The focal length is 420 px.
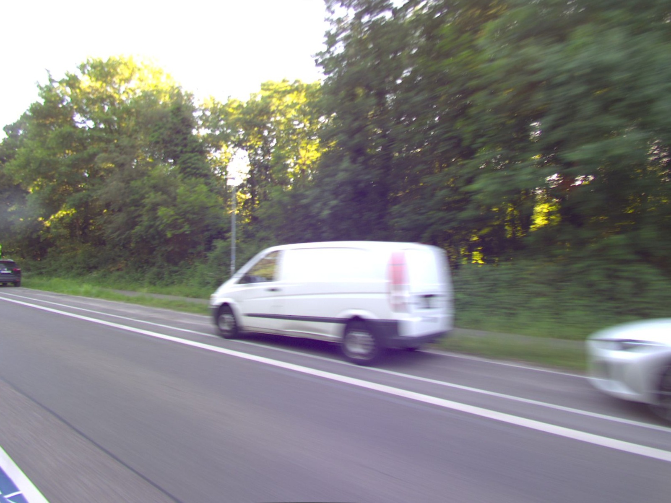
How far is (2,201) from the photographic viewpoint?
1339 inches

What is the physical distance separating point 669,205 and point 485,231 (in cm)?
606

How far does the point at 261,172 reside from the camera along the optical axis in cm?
3291

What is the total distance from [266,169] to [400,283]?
29739 millimetres

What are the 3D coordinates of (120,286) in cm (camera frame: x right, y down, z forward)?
(-1345, 211, 2551)

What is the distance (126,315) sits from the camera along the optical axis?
11981 mm

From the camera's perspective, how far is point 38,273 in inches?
1386

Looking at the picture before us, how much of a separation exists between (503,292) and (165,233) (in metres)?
16.9

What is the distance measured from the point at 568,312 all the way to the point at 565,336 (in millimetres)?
1519

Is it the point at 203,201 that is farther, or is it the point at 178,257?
the point at 178,257

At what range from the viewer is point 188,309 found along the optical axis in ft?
45.7

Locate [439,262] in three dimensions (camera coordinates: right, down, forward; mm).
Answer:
(1718, 177, 7047)

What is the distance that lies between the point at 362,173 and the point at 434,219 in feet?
11.0

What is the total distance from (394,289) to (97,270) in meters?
33.3

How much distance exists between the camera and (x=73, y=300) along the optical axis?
1666cm

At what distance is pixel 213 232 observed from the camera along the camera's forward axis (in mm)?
25177

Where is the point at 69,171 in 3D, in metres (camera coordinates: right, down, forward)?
(-17.39, -5.08, 26.40)

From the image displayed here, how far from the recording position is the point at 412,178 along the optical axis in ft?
65.2

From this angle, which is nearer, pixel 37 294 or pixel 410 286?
pixel 410 286

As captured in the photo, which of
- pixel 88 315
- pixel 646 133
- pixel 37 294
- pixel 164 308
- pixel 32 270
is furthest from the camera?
pixel 32 270

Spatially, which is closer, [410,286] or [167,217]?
[410,286]

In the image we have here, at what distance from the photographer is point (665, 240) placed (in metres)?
10.9

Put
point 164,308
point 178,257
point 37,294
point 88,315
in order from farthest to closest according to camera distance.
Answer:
point 178,257 > point 37,294 > point 164,308 > point 88,315
